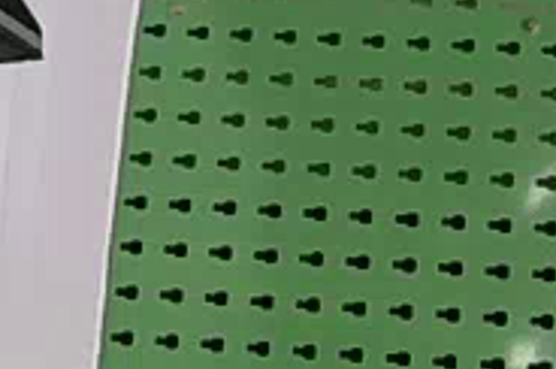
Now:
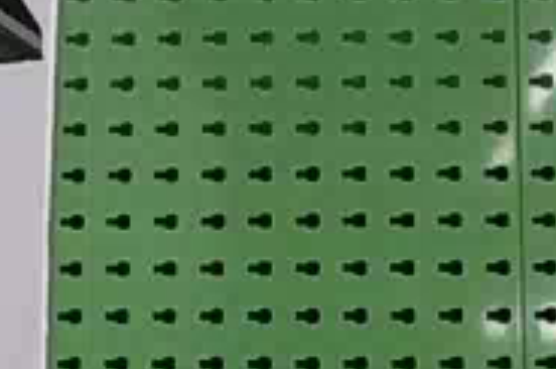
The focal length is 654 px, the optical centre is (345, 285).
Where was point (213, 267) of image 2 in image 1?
[263, 300]
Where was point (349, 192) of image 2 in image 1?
[400, 236]
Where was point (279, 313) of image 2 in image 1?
[324, 349]
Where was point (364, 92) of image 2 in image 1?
[421, 140]
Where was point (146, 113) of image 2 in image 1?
[209, 147]
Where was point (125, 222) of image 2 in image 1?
[182, 250]
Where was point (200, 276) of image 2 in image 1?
[250, 308]
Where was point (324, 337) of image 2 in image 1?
out of view
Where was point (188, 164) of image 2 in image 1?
[246, 199]
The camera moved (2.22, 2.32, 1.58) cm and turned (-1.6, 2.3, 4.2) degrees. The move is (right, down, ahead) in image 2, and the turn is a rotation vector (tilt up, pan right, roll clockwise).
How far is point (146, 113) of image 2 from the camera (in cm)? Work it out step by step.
Match in image 1: (209, 147)
Lens distortion: small
With the camera's turn undone = (209, 147) rotated by (1.6, -2.3, -4.2) degrees = (170, 138)
Parallax in y = 138 - 113 = 25 px
Pixels from centre = 138 - 285 = -147 px
Depth = (focal length * move down - pixels from centre * move ahead) / parallax = (654 * 2.32 - (-147) * 1.58) / 25 = (1517.28 - (-232.26)) / 25 = 1749.54 / 25 = 70.0 cm
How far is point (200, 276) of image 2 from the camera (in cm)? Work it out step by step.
Match in image 1: (250, 308)
Lens distortion: small
With the camera's turn undone = (250, 308) rotated by (1.6, -2.3, -4.2) degrees = (224, 298)
Parallax in x = 224 - 200 = 24 px
Pixels from centre = 224 - 345 = -121 px
Depth = (focal length * move right - pixels from centre * move ahead) / parallax = (654 * 2.22 - (-121) * 1.58) / 24 = (1451.88 - (-191.18)) / 24 = 1643.06 / 24 = 68.5 cm
